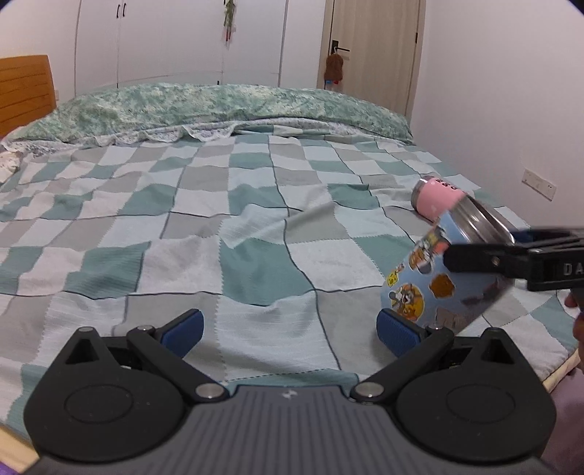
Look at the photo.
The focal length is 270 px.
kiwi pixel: No kiwi in view.
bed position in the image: column 256, row 226
